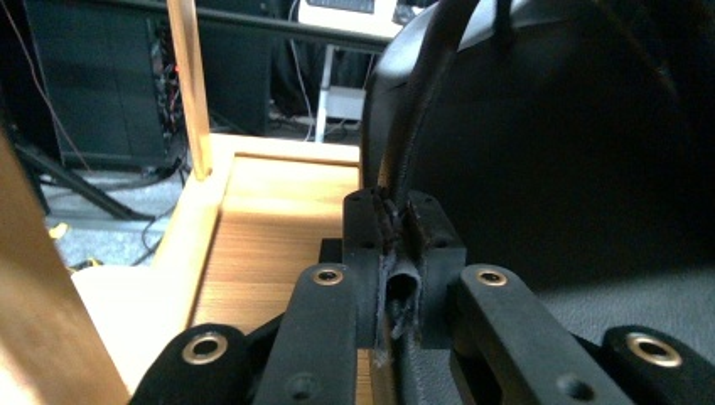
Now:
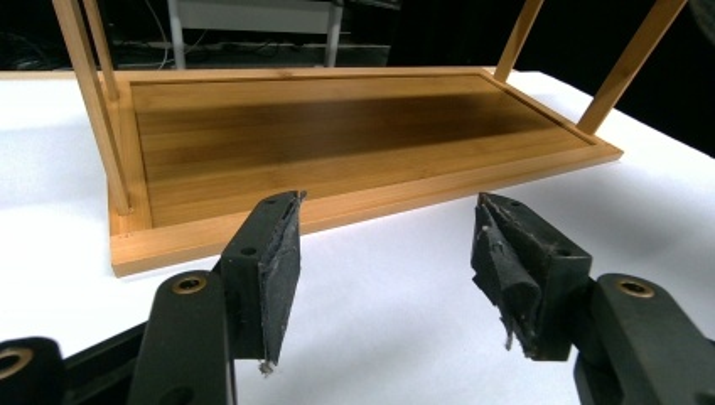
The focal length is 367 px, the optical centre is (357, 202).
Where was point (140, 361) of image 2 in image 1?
on the gripper
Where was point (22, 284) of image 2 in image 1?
out of view
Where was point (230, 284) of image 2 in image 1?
on the gripper
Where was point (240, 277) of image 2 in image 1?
on the gripper
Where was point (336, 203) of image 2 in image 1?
out of view
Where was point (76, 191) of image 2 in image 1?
out of view
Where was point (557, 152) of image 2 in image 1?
out of view
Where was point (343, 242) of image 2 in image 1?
out of view
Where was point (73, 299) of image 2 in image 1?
out of view
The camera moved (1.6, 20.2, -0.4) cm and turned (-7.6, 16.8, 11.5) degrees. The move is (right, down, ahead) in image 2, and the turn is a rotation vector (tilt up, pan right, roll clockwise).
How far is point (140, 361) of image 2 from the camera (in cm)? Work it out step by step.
Match in image 1: it moves with the camera, so can't triangulate
Depth by eye ≈ 5.1 cm
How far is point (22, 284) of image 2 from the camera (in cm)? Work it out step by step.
Match in image 1: out of view, so can't triangulate
Depth by eye ≈ 16.7 cm
